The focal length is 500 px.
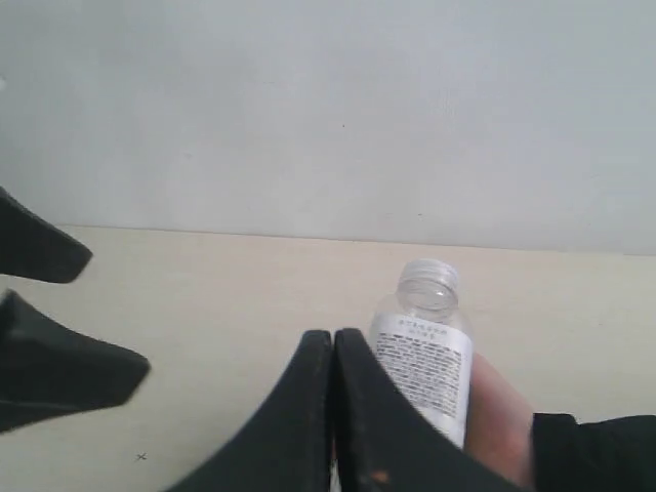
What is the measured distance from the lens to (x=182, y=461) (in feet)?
1.336

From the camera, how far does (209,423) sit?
0.440 metres

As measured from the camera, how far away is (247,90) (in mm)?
652

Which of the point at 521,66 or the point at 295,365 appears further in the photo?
the point at 521,66

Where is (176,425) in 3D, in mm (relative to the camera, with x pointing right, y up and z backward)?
(-130, -173, -441)

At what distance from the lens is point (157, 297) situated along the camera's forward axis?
62.9 cm

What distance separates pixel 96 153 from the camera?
30.57 inches

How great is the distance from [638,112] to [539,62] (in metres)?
0.115

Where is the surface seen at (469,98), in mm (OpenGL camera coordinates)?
(163, 145, -578)

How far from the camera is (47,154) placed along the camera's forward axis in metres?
0.806

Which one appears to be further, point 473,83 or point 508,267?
point 508,267

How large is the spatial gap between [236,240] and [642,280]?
20.43 inches

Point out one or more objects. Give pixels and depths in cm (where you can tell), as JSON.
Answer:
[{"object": "white flowered label", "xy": [420, 360]}, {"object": "pale wall", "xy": [328, 101], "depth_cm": 62.9}]

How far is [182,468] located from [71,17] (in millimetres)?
585

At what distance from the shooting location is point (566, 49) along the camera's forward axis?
52.6 centimetres

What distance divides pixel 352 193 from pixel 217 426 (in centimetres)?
35.3

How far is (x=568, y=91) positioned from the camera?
1.788ft

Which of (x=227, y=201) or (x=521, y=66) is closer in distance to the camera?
(x=521, y=66)
